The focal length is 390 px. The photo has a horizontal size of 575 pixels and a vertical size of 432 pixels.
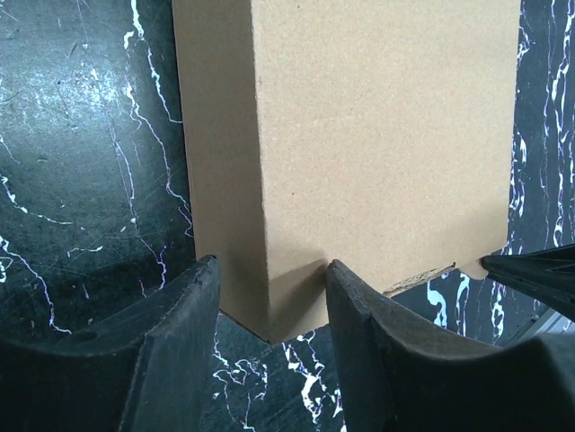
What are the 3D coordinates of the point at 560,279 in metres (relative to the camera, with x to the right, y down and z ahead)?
(0.169, 0.039, 0.243)

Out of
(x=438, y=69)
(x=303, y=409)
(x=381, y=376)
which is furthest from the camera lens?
(x=303, y=409)

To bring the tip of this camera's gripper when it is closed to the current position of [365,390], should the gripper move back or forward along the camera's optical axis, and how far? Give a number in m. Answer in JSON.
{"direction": "back", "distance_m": 0.068}

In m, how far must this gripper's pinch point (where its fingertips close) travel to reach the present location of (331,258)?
0.02

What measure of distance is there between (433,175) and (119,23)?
0.495 ft

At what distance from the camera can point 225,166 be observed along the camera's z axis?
0.14 meters

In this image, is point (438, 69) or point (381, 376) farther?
point (438, 69)

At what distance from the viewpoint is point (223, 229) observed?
15.1cm

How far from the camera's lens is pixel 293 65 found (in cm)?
12.8

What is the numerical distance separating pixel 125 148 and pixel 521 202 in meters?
0.39

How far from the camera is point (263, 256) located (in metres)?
0.13

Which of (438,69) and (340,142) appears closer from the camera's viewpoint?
(340,142)

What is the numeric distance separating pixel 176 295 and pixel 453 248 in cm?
15.5

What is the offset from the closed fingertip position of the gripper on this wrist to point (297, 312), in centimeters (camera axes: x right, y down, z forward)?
(1.0, 1.6, -0.6)

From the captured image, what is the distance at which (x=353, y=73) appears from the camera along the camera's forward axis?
0.476 ft

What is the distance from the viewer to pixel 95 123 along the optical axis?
150 millimetres

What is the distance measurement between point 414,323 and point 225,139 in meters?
0.09

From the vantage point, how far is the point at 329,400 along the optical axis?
25.3 cm

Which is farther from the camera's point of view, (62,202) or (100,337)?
(62,202)

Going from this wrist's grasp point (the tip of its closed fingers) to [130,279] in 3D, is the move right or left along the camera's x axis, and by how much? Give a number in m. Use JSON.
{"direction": "left", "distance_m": 0.061}

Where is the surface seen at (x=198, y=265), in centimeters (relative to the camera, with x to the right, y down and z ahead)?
(-3.0, 1.7, 13.1)

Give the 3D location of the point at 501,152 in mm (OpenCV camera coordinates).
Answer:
(122, -36, 223)

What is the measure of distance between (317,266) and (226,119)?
63 millimetres

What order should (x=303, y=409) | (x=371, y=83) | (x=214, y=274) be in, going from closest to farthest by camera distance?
(x=214, y=274)
(x=371, y=83)
(x=303, y=409)

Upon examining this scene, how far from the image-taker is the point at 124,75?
0.15 m

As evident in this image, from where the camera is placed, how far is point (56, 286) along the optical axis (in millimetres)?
147

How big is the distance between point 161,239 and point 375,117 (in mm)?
105
